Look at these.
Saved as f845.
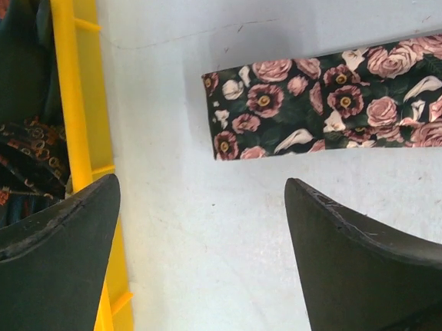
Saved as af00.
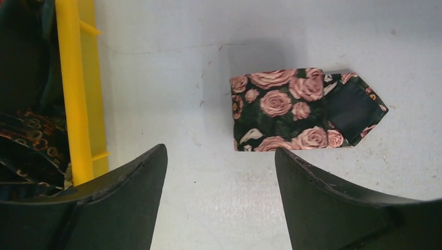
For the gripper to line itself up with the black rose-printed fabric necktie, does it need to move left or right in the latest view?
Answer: Right.
